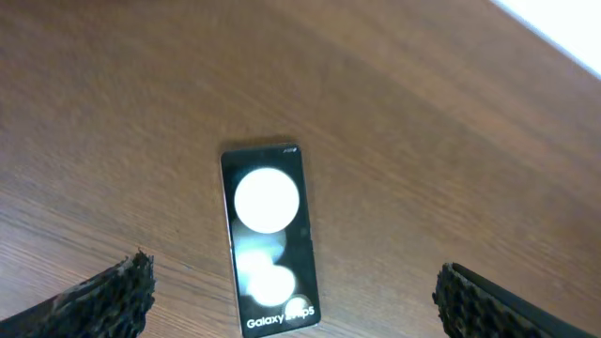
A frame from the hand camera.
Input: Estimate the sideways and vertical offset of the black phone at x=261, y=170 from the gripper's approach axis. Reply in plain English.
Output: Move 3.4cm left and 4.6cm down.
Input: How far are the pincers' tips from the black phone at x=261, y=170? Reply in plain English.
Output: Approximately 17.9cm.
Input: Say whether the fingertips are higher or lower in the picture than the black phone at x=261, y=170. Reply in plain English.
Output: In the picture, the fingertips appear lower than the black phone at x=261, y=170.
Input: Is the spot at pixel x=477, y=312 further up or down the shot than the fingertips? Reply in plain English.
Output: In the shot, the spot at pixel x=477, y=312 appears further down.
